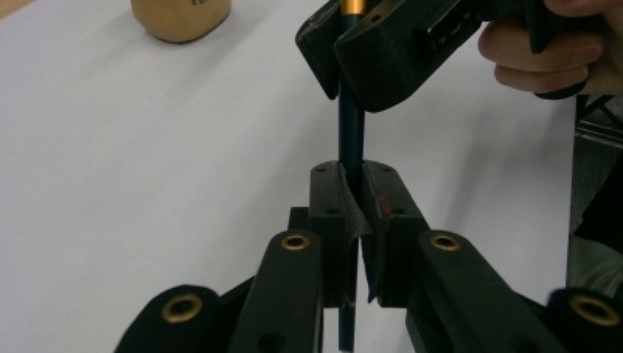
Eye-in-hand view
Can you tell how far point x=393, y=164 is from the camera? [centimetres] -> 21.7 centimetres
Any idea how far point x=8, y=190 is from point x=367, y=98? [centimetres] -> 24.1 centimetres
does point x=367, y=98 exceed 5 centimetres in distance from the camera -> yes
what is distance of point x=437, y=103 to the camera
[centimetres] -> 24.7 centimetres
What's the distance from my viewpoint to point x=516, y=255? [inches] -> 7.1 inches
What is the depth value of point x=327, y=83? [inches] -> 4.2 inches
